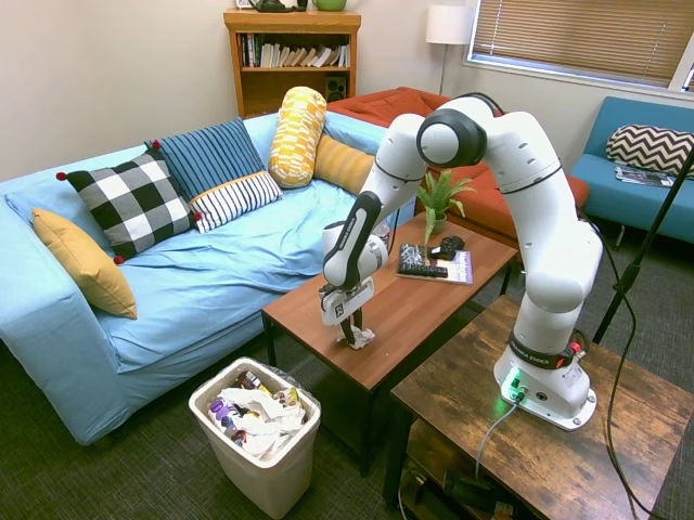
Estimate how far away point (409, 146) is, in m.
0.846
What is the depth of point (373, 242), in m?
1.050
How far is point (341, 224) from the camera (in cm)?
108.4
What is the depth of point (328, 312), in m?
1.106
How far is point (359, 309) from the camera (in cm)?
121.3
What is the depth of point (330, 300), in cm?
110.7
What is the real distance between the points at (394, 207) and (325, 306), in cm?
33.5
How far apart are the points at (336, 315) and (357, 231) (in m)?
0.287
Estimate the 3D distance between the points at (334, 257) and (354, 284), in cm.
7.7
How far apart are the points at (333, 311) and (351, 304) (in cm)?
7.7
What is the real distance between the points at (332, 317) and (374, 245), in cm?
22.2
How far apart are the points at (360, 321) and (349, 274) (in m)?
0.288
